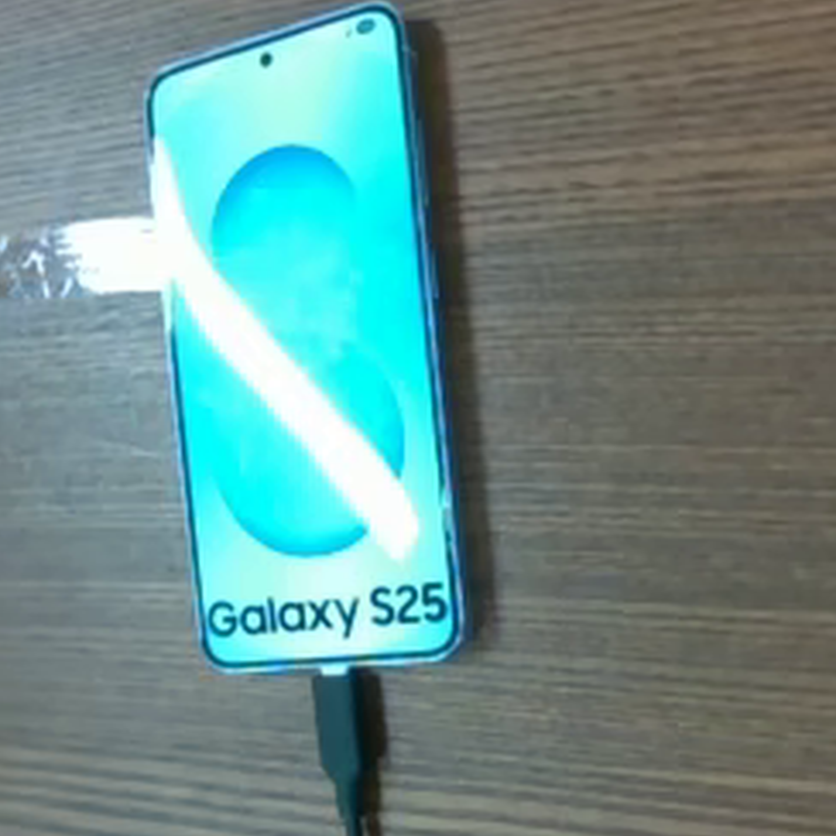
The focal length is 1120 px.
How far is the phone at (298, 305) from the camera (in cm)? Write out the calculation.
True size ~ 14.6 cm
Opposite edges: (272, 34), (333, 661)
Size in the image = sqrt((333 - 272)**2 + (661 - 34)**2) = 630 px
Depth = focal length * true size / size in the image = 1120 * 14.6 / 630 = 26.0 cm
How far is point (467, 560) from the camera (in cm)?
25.3
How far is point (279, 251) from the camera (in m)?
0.258
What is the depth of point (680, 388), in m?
0.234
